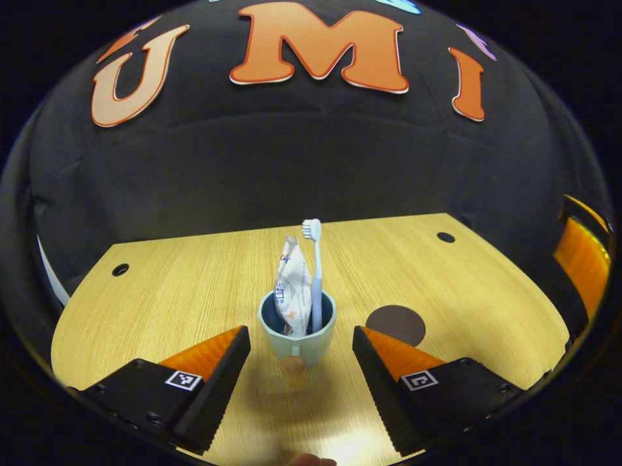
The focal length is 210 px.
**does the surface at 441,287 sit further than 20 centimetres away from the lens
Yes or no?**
Yes.

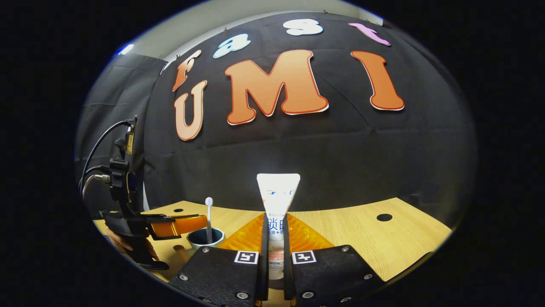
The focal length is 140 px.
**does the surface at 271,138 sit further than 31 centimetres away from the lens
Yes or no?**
Yes.

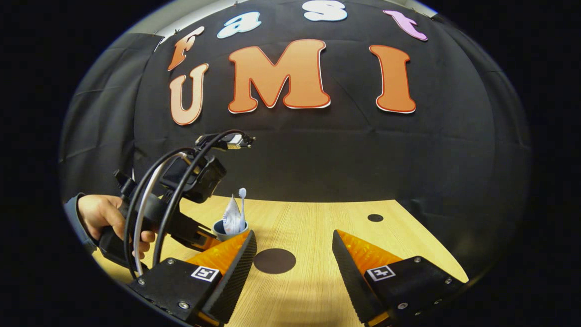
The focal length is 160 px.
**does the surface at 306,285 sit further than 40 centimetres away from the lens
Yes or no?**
No.

